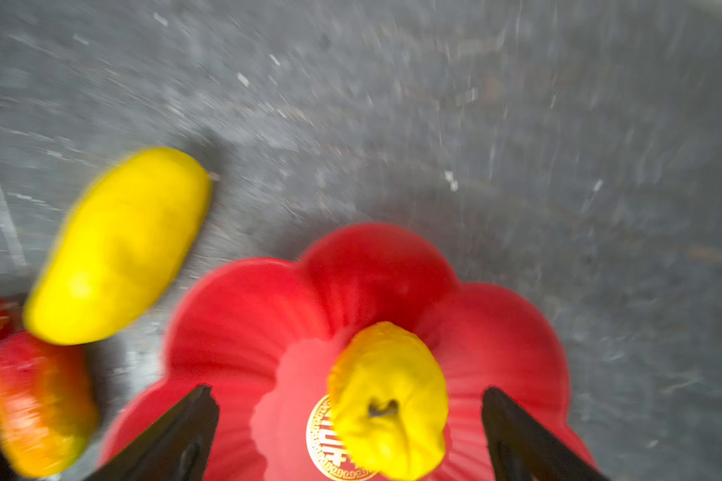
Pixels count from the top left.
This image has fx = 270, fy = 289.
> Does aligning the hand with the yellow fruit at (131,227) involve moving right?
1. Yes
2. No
2
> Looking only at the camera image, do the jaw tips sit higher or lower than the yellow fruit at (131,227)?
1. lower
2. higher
1
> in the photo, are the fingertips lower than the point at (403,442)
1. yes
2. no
2
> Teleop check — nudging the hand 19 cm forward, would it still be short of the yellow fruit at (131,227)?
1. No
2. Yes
1
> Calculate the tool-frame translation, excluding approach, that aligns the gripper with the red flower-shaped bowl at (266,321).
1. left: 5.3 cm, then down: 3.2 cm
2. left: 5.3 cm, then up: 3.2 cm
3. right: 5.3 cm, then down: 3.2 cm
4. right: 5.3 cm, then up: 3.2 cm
1
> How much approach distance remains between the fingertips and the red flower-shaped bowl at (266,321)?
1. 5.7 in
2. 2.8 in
2
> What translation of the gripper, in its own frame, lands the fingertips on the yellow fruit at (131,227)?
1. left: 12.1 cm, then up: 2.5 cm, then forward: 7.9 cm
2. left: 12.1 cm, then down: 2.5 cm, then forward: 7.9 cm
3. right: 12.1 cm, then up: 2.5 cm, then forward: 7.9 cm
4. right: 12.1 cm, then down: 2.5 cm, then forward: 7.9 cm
1
